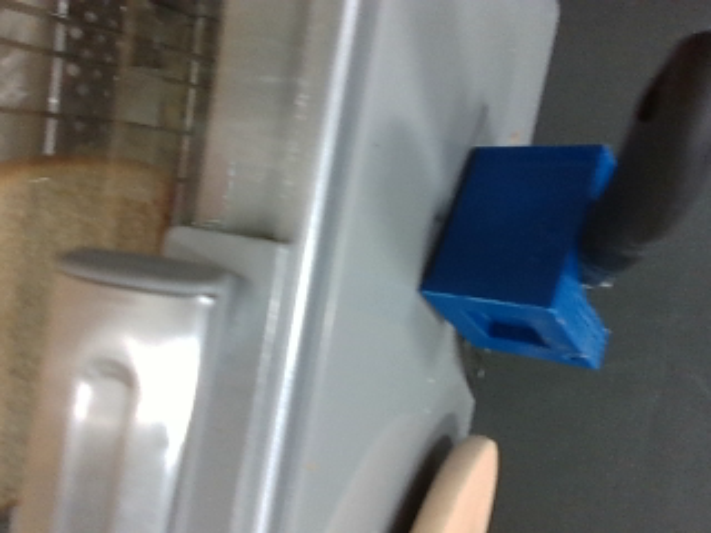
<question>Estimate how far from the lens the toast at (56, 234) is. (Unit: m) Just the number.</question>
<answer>0.198</answer>
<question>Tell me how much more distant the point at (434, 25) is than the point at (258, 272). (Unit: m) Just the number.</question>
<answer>0.025</answer>
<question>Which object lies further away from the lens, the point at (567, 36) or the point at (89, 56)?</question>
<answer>point at (567, 36)</answer>
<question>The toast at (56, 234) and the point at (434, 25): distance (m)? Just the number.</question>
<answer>0.122</answer>
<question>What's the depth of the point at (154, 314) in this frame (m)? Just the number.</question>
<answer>0.084</answer>
